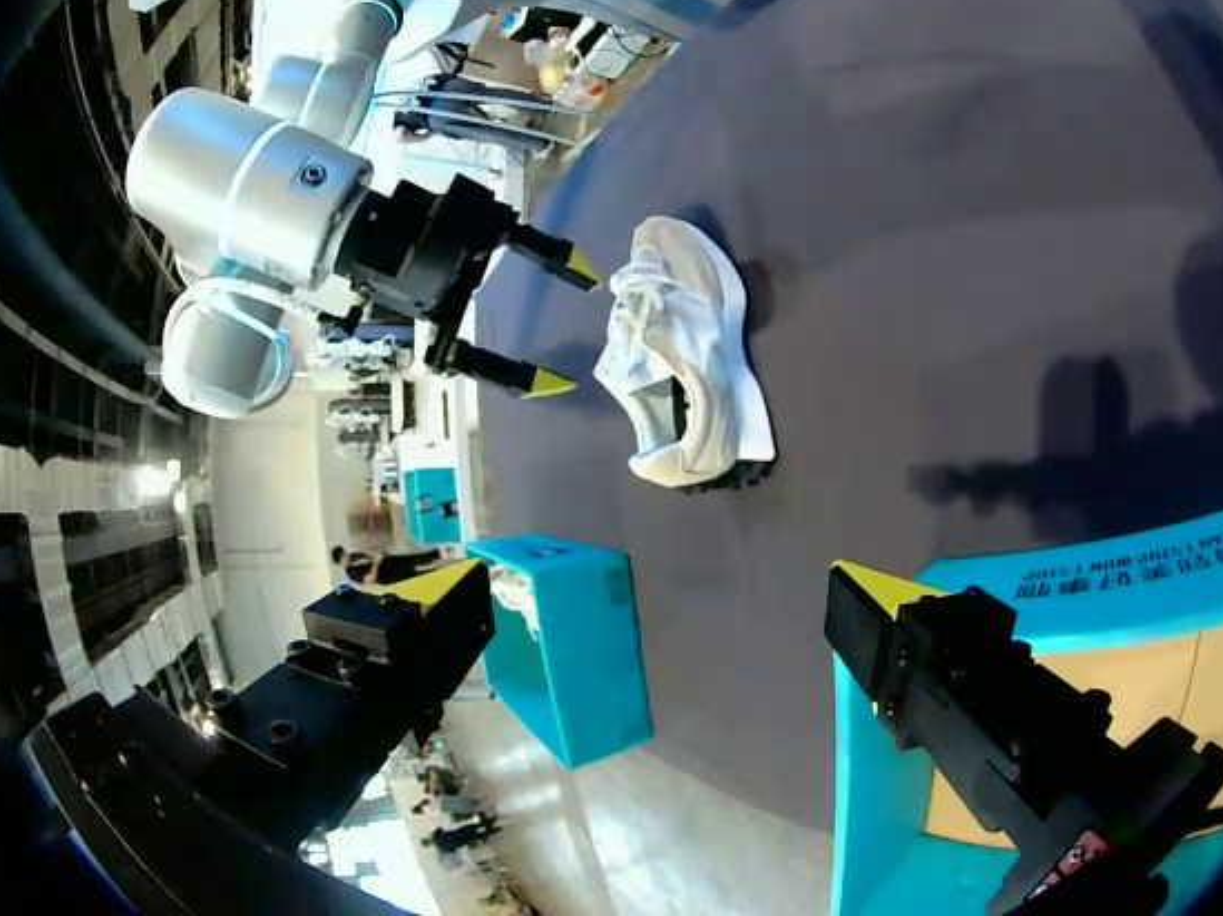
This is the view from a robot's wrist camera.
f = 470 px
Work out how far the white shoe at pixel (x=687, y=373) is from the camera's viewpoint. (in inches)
Somewhere near 15.0 in.
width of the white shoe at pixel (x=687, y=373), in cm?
That'd be about 14.5 cm.
